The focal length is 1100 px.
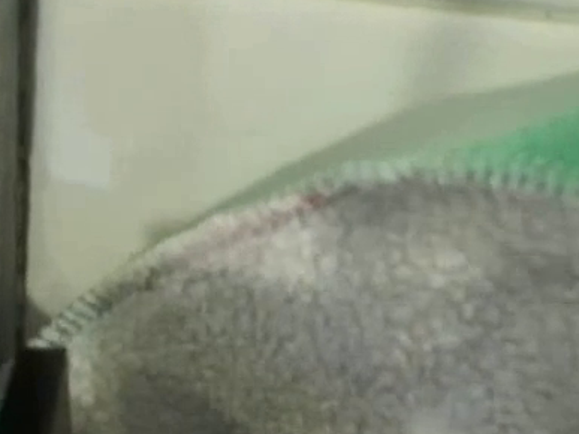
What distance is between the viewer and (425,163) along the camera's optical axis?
146mm

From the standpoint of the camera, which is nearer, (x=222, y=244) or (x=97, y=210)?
(x=222, y=244)

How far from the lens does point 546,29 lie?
0.543ft

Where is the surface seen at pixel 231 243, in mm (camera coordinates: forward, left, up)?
(155, 8, -4)

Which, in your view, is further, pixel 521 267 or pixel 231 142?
pixel 231 142

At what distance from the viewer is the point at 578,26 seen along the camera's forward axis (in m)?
0.165

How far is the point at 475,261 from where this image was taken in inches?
6.03

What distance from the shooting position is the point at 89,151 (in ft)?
0.578

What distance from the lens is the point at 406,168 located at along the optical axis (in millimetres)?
146

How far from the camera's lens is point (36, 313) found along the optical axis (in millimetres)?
190

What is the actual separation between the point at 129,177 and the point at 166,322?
2.8cm

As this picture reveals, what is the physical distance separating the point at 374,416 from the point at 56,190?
0.208 ft

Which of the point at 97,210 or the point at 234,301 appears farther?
the point at 97,210

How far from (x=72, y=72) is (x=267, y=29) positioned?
1.23 inches

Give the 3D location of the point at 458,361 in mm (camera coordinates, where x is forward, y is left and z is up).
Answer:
(159, -24, -21)

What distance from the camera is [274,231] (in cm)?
15.3

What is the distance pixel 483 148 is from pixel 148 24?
55 millimetres
